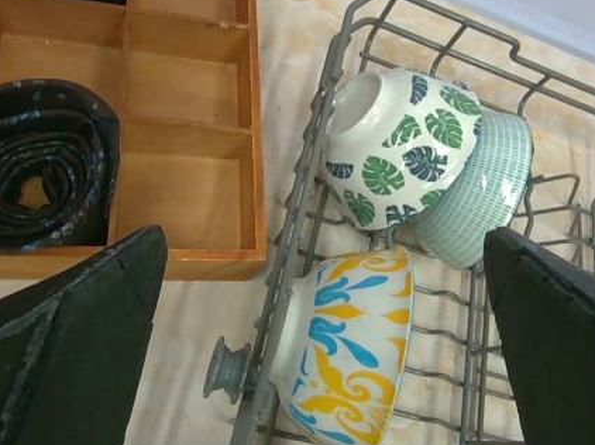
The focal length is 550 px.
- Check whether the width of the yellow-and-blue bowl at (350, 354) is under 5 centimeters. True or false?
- False.
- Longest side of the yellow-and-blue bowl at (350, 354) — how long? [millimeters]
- About 94 millimeters.
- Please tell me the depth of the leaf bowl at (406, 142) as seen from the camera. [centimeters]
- About 32 centimeters.
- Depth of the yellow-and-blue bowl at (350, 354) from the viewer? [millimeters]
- About 250 millimeters.
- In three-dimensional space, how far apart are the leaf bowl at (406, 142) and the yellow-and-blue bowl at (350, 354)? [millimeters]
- About 127 millimeters.
